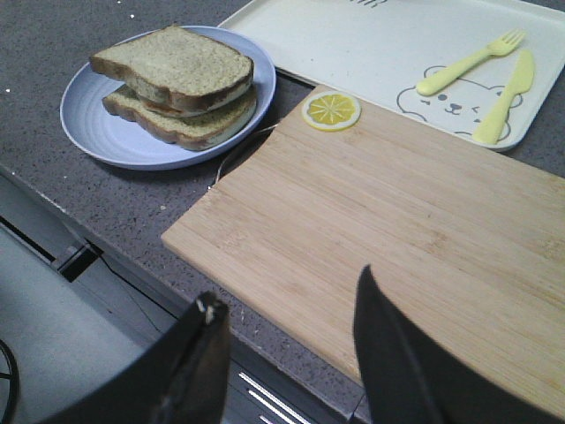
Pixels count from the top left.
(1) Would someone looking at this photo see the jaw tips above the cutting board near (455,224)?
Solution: no
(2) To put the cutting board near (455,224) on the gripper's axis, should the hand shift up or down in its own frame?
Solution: down
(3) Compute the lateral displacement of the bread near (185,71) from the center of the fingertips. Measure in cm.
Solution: left 9.5
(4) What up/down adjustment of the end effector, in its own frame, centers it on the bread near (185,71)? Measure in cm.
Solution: up 4.2
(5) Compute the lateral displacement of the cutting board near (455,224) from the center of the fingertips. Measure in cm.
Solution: right 13.5
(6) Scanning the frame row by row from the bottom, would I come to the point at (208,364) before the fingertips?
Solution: yes
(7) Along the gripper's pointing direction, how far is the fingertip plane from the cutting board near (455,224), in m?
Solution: 0.222
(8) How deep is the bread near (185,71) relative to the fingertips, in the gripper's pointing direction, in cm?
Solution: 33.4
